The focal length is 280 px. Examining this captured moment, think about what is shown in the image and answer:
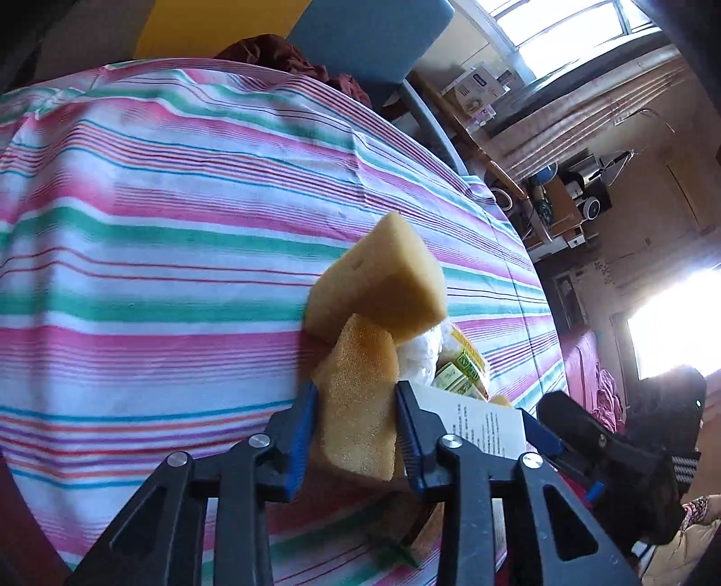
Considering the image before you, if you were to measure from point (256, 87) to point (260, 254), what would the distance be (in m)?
0.210

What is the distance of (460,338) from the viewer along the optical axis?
0.215 meters

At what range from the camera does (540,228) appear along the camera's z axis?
1.312 meters

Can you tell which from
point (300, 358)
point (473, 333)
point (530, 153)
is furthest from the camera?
point (530, 153)

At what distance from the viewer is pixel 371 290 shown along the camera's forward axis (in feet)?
0.394

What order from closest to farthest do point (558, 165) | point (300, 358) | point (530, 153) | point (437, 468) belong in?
point (437, 468) → point (300, 358) → point (530, 153) → point (558, 165)

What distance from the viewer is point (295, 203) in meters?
0.186

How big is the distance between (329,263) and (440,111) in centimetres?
86.7

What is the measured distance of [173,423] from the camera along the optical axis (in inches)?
3.88

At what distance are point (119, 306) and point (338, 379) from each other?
0.111 m

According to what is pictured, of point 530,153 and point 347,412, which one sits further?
point 530,153

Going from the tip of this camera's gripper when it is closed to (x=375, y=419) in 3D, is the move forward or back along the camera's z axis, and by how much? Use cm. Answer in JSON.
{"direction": "back", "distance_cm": 2.5}

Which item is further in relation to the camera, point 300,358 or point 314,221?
point 314,221

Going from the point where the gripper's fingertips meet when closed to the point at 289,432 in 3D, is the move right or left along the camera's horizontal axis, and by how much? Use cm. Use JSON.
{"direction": "left", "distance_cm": 2.1}

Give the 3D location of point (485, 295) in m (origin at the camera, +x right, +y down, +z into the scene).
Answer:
(0.166, -0.023, 0.325)

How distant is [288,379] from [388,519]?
0.356ft

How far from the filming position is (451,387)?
0.596 feet

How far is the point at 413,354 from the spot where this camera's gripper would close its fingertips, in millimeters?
46

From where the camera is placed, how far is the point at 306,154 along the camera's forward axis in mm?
210

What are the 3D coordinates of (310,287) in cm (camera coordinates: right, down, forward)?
(-2.7, -1.7, 17.2)

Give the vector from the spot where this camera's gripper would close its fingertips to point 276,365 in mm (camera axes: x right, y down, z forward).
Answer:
(-41, -7, 11)

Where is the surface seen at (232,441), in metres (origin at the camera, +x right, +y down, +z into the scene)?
(-0.058, 0.060, 0.113)

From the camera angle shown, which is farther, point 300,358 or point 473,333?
point 473,333

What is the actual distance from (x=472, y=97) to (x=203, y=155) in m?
1.050

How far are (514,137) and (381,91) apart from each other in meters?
0.877

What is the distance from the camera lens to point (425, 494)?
0.063 metres

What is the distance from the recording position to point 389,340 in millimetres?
128
